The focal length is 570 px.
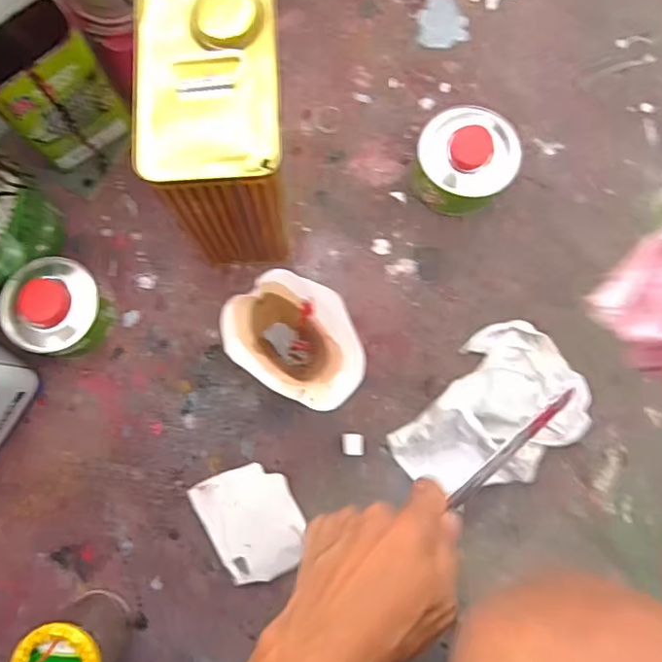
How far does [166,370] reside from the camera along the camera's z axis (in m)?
0.618

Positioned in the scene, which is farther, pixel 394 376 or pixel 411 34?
pixel 411 34

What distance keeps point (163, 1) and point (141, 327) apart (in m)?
0.342

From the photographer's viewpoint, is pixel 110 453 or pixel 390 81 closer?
pixel 110 453

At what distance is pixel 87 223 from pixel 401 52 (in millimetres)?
435

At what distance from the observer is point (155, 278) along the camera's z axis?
63.7 cm

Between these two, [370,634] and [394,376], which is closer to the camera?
[370,634]

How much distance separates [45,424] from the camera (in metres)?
0.601

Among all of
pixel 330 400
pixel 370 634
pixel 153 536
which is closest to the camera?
pixel 370 634

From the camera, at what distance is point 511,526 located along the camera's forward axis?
607 mm

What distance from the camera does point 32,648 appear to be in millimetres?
488

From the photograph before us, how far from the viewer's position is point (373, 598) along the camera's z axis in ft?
1.093

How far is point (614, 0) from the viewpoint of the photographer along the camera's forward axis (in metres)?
0.711

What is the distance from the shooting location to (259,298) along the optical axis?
51.0 centimetres

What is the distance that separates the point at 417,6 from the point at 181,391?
0.551 m

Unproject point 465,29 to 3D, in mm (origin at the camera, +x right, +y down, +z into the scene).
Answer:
(163, -372, 695)

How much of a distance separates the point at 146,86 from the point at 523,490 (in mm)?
520

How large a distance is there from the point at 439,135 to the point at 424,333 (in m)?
0.209

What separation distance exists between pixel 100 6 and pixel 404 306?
0.443 metres

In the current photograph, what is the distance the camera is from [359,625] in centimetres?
32.5

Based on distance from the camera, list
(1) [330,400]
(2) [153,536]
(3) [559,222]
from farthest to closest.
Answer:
(3) [559,222] > (2) [153,536] > (1) [330,400]

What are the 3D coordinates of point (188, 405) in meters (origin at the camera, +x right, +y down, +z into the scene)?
(-0.157, 0.081, 0.613)

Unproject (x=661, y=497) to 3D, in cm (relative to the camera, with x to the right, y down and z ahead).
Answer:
(32.9, 16.5, 62.5)
